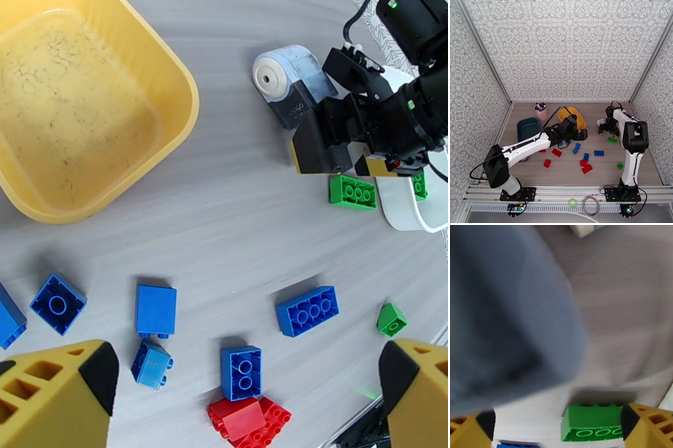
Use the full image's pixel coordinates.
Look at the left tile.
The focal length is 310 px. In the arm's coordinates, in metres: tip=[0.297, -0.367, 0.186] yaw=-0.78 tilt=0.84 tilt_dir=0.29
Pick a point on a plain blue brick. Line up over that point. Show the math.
Plain blue brick: pixel (156, 310)
Spot straight below the gripper: (144, 318)
Offset right in the image ≈ 0.009 m
Offset up in the image ≈ 0.006 m
Image right, in the arm's axes = (cos(yaw), sin(yaw)) = (cos(-0.78), sin(-0.78)) = (0.711, -0.703)
Image up, in the arm's axes = (-sin(yaw), cos(yaw)) = (0.703, 0.711)
Move = offset right × image right + offset up × image up = 0.009 × (0.711, -0.703) + 0.006 × (0.703, 0.711) = (0.011, -0.002) m
New position = tip + move = (0.297, -0.367) + (0.011, -0.002) = (0.308, -0.369) m
Distance to move = √(0.011² + (-0.002)²) = 0.011 m
Lined up already (within 0.02 m)? 0.011 < 0.02, so yes
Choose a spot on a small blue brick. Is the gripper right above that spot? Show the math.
Small blue brick: pixel (151, 364)
Spot straight below the gripper: (144, 318)
Offset right in the image ≈ 0.002 m
Offset up in the image ≈ -0.035 m
Image right, in the arm's axes = (cos(yaw), sin(yaw)) = (cos(-0.78), sin(-0.78)) = (0.711, -0.703)
Image up, in the arm's axes = (-sin(yaw), cos(yaw)) = (0.703, 0.711)
Move = offset right × image right + offset up × image up = 0.002 × (0.711, -0.703) + (-0.035) × (0.703, 0.711) = (-0.023, -0.026) m
New position = tip + move = (0.297, -0.367) + (-0.023, -0.026) = (0.274, -0.393) m
Distance to move = √((-0.023)² + (-0.026)²) = 0.035 m
Lined up (within 0.02 m)? 0.035 ≥ 0.02, so no
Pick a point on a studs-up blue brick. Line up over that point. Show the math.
Studs-up blue brick: pixel (241, 373)
Spot straight below the gripper: (144, 318)
Offset right in the image ≈ 0.085 m
Offset up in the image ≈ -0.052 m
Image right, in the arm's axes = (cos(yaw), sin(yaw)) = (cos(-0.78), sin(-0.78)) = (0.711, -0.703)
Image up, in the arm's axes = (-sin(yaw), cos(yaw)) = (0.703, 0.711)
Move = offset right × image right + offset up × image up = 0.085 × (0.711, -0.703) + (-0.052) × (0.703, 0.711) = (0.024, -0.097) m
New position = tip + move = (0.297, -0.367) + (0.024, -0.097) = (0.321, -0.464) m
Distance to move = √(0.024² + (-0.097)²) = 0.100 m
Lined up already (within 0.02 m)? 0.100 ≥ 0.02, so no
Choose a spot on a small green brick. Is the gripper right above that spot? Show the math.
Small green brick: pixel (392, 319)
Spot straight below the gripper: (144, 318)
Offset right in the image ≈ 0.301 m
Offset up in the image ≈ -0.023 m
Image right, in the arm's axes = (cos(yaw), sin(yaw)) = (cos(-0.78), sin(-0.78)) = (0.711, -0.703)
Image up, in the arm's axes = (-sin(yaw), cos(yaw)) = (0.703, 0.711)
Move = offset right × image right + offset up × image up = 0.301 × (0.711, -0.703) + (-0.023) × (0.703, 0.711) = (0.198, -0.228) m
New position = tip + move = (0.297, -0.367) + (0.198, -0.228) = (0.495, -0.595) m
Distance to move = √(0.198² + (-0.228)²) = 0.302 m
Lined up (within 0.02 m)? 0.302 ≥ 0.02, so no
